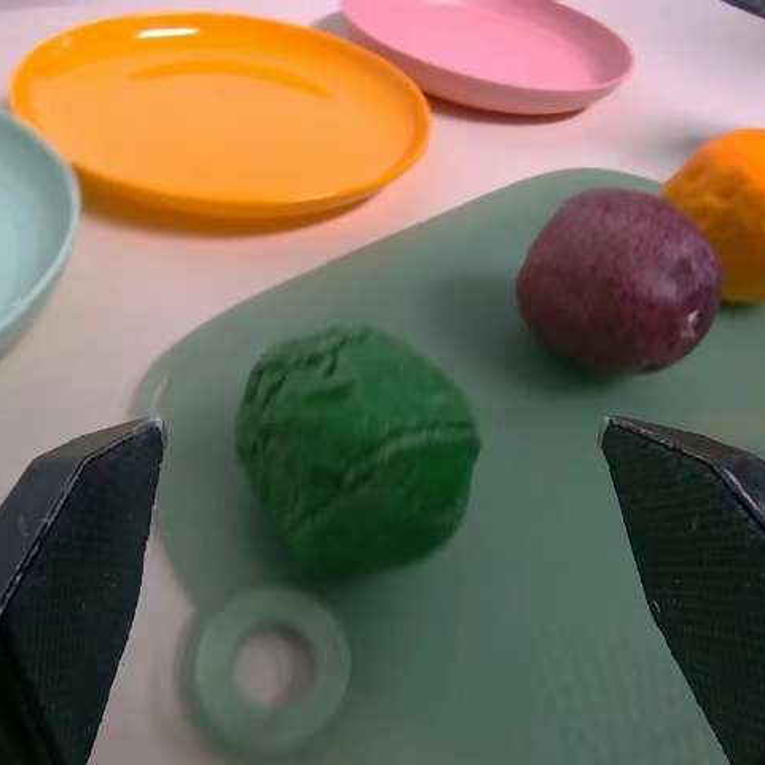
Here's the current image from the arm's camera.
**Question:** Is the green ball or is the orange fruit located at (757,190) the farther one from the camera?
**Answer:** the orange fruit

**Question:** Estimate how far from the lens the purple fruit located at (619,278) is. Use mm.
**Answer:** around 183 millimeters

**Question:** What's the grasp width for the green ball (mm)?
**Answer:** around 52 millimeters

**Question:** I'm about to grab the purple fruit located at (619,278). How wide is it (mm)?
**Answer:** around 60 millimeters

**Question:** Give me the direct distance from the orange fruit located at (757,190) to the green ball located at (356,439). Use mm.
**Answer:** around 192 millimeters

